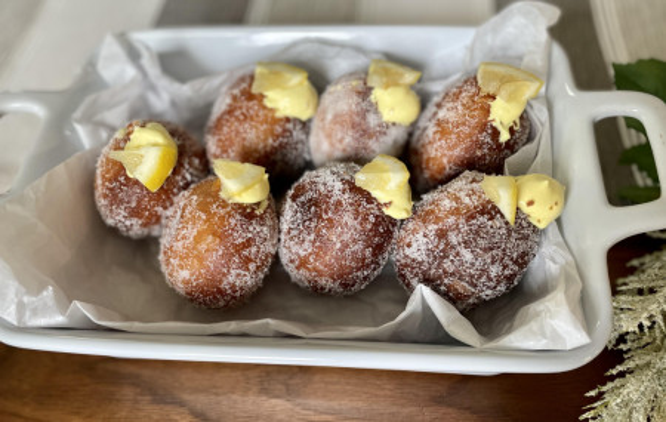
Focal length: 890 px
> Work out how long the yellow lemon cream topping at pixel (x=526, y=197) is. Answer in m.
0.043
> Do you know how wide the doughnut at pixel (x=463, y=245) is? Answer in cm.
7.5
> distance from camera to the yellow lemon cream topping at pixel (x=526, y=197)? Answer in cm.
45.9
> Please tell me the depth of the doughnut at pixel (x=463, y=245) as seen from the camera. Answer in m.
0.464
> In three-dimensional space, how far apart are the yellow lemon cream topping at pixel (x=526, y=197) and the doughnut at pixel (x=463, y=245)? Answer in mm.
40
